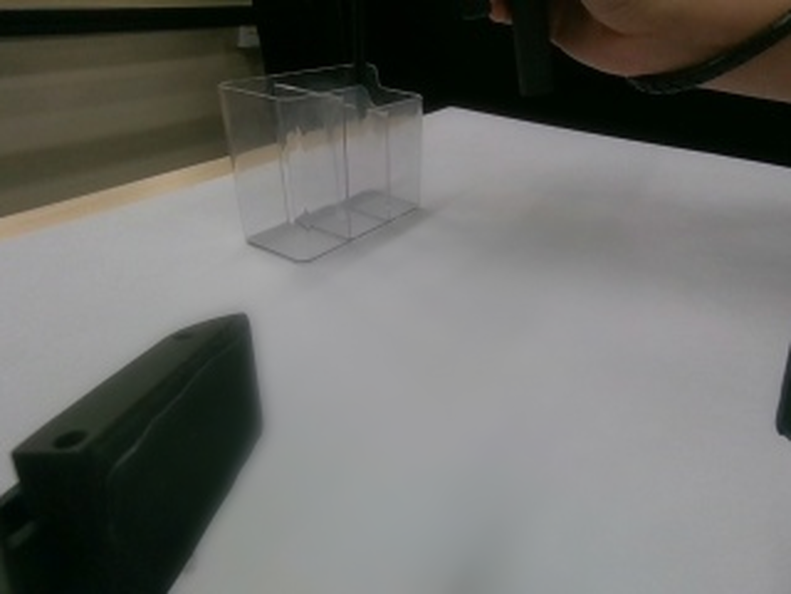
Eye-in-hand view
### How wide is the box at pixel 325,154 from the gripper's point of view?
Something like 13.1 centimetres.

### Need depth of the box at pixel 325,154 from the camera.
31.9 centimetres or so.

